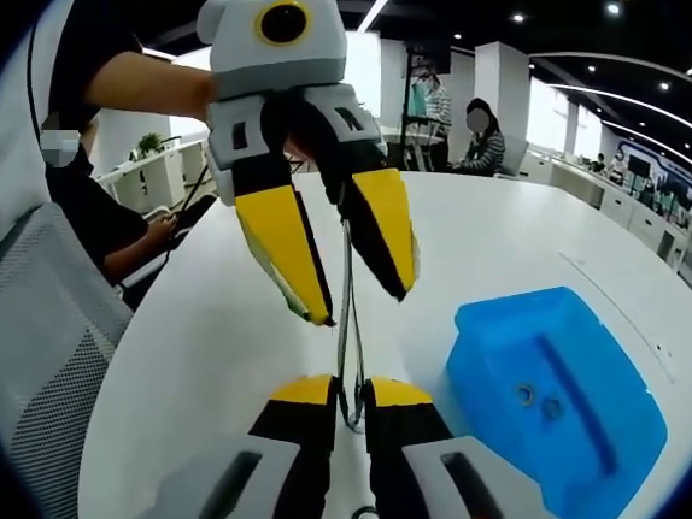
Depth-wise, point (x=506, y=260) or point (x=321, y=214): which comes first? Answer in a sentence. Depth-wise, of point (x=506, y=260) and point (x=321, y=214), the nearer is point (x=506, y=260).
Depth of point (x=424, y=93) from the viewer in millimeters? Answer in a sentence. The distance from the camera to point (x=424, y=93) is 1474 mm.
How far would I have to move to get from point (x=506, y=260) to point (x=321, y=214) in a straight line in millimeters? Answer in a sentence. The distance from point (x=506, y=260) to point (x=321, y=214) is 276 mm.
